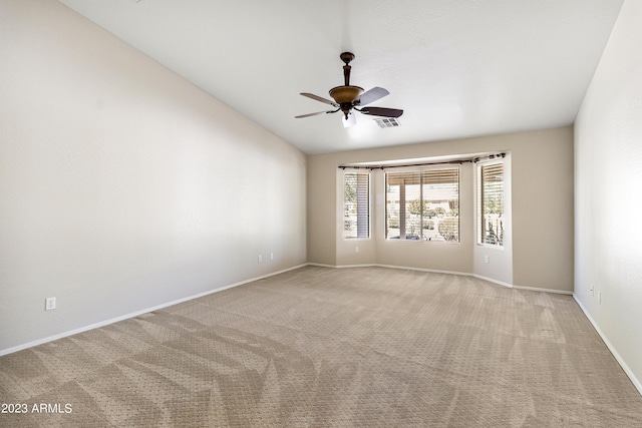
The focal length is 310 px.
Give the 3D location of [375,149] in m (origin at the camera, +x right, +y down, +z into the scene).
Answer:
(1.18, -1.39, 6.61)

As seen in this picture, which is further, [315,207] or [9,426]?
[315,207]

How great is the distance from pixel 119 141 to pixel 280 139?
10.7 ft

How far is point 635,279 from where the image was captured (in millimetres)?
2248

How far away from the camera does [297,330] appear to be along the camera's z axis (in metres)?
3.34

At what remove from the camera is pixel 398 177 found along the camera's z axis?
6934 mm

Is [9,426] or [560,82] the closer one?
[9,426]

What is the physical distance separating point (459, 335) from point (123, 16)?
493cm

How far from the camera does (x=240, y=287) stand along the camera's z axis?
17.1ft

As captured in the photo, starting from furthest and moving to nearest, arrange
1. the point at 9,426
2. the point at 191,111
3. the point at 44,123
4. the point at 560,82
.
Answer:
the point at 191,111 > the point at 560,82 > the point at 44,123 > the point at 9,426

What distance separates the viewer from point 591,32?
279cm

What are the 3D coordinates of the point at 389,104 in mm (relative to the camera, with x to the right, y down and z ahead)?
(1006, -1601, 4473)

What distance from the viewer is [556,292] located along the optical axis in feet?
15.9

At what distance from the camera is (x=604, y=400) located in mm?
2080

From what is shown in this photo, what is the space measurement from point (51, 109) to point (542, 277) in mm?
6879

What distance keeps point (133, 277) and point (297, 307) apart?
2.08 m

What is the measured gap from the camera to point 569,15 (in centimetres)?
262

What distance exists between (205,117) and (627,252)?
514 cm

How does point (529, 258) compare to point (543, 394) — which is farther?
point (529, 258)

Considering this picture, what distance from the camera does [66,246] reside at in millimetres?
3152

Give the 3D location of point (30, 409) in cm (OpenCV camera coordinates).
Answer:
(-187, 126, 196)

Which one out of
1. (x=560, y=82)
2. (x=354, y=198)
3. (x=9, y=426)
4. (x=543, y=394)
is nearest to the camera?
(x=9, y=426)

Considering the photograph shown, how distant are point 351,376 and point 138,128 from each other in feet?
12.2
